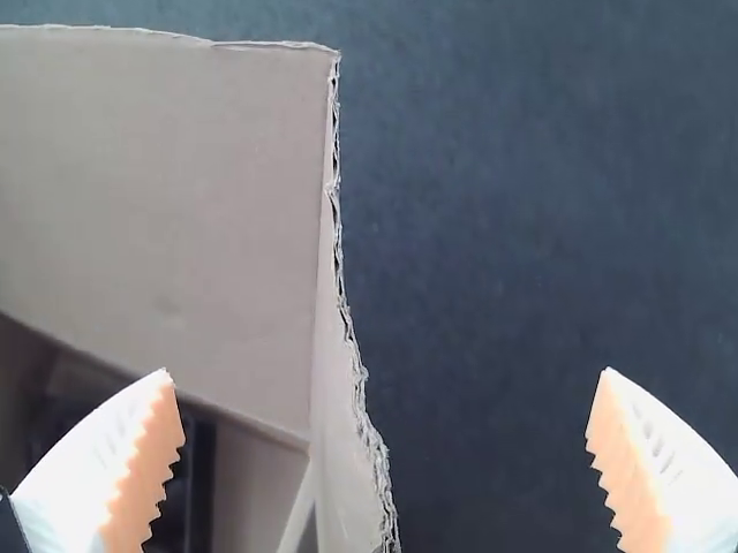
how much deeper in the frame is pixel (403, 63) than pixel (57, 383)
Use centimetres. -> 6.5cm
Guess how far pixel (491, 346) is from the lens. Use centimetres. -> 29.6cm
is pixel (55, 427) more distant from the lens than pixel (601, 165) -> No
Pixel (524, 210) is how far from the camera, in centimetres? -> 32.1cm
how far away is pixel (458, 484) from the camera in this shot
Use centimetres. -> 27.3cm
